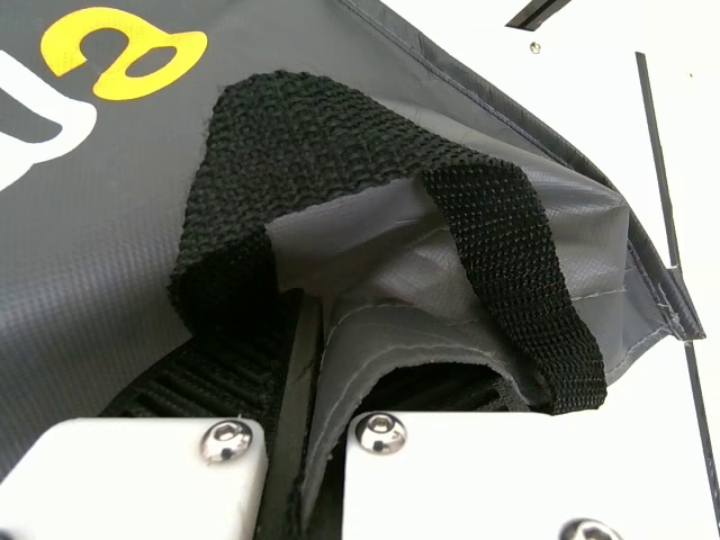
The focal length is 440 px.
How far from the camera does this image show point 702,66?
559 millimetres

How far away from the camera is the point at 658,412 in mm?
456

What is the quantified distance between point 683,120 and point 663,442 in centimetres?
37.8

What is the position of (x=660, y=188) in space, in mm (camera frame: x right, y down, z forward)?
(346, -86, 500)

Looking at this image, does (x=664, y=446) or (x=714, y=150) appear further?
(x=714, y=150)

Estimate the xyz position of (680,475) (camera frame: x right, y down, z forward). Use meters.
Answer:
(0.337, 0.223, 0.457)

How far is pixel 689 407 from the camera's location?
0.475m

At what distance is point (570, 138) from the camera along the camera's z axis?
1.493 ft

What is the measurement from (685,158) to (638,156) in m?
0.084

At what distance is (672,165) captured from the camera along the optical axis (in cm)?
51.2

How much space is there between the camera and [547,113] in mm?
446

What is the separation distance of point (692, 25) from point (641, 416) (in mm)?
496

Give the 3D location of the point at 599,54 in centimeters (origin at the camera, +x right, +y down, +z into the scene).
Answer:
(26.8, -23.4, 48.7)

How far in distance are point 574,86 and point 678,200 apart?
0.190 m

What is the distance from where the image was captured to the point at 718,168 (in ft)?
1.784

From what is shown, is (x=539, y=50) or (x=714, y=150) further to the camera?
(x=714, y=150)

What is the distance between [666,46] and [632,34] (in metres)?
0.059

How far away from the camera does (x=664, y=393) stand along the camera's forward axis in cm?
46.2

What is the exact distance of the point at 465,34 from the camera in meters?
0.411

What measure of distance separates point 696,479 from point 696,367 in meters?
0.118
